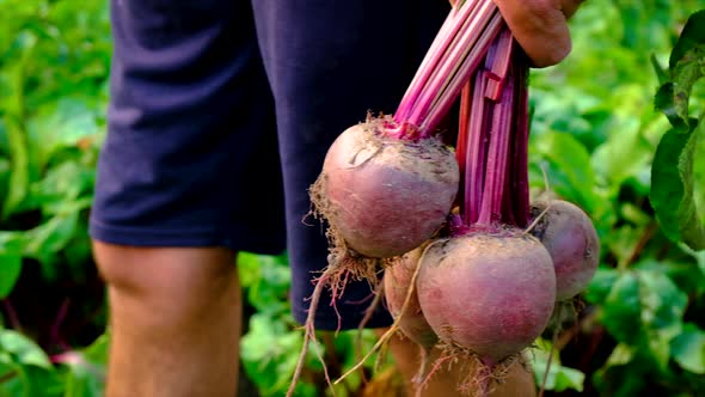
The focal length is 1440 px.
Say the depth of the red beetroot at (x=385, y=189). [centimeters] A rough figure will do. Answer in a sentence.
Answer: The depth is 99 cm.
Please tell me the depth of the pink beet stem at (x=521, y=144) as seen from the camera. [centimeters] A rough figure will do. Tell me briefly.
Answer: Depth: 102 cm.
Which object lies further away from the lens, the spot at (x=502, y=211) or the spot at (x=216, y=72)? Answer in a sentence.
Answer: The spot at (x=216, y=72) is the farther one.
How much farther from the camera is the spot at (x=216, y=40) than the spot at (x=417, y=184), in centimeters? A rough figure will do. Answer in a sentence.
Answer: Depth difference is 19 cm.
what depth is the shorts hem at (x=187, y=238) at
[centimeters] A rough figure will do. Answer in a sentence.
Answer: It's about 121 cm away.
